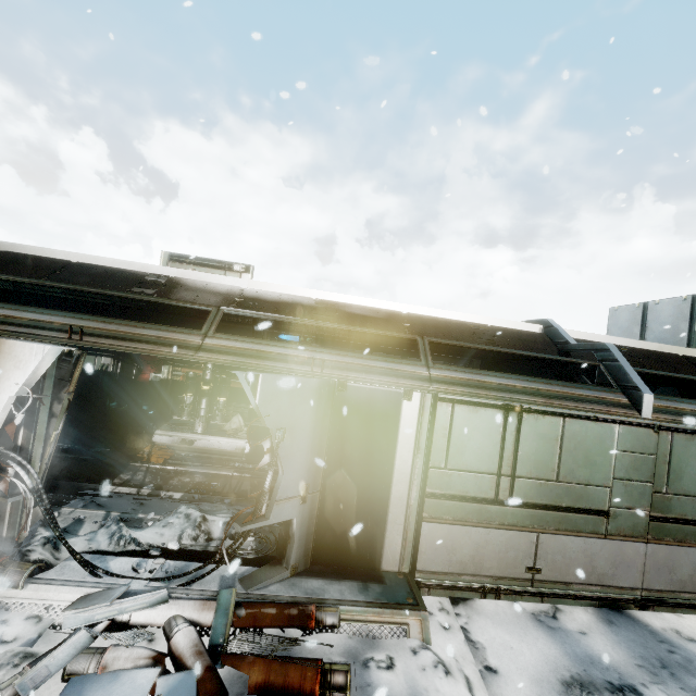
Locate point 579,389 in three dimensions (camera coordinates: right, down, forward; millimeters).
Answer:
(3977, 720, 5988)

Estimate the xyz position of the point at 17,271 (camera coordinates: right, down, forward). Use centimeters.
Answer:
(-637, -148, 671)

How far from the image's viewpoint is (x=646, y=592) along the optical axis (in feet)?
17.7

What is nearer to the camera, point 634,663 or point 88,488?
point 634,663

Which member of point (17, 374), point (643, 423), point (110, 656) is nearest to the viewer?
point (110, 656)

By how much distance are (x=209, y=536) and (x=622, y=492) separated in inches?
252

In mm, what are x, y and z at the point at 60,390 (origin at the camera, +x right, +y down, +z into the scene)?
(-4059, 606, 4910)

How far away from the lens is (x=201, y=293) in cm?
722

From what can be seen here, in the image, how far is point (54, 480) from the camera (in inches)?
298

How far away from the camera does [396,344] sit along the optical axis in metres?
10.8

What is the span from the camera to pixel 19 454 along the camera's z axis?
4660mm

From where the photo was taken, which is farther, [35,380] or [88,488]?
[88,488]

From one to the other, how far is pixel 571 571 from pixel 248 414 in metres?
10.6

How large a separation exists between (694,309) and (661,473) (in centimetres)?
1014

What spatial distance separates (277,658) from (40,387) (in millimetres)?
4455

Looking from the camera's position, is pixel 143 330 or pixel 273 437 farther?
pixel 143 330

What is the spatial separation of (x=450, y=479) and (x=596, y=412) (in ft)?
8.79

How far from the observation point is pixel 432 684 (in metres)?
3.63

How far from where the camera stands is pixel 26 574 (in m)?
3.91

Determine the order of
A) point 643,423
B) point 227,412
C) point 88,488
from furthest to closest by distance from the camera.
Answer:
point 227,412 → point 88,488 → point 643,423

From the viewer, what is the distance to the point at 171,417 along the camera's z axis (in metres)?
12.8

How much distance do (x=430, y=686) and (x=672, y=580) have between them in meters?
4.61

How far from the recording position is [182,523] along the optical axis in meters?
5.38
